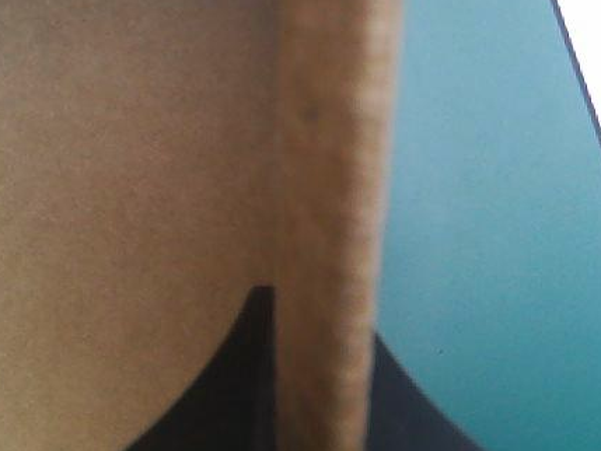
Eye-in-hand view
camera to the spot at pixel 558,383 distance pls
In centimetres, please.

Roughly 25.2 cm.

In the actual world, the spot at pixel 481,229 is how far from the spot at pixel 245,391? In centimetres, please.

Roughly 17.4 cm.

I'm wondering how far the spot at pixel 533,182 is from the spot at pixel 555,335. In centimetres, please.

Roughly 5.4 cm.

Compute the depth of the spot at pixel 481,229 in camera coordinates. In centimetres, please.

Roughly 24.5 cm.

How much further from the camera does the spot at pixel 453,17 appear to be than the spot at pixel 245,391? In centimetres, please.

Roughly 15.0 cm.

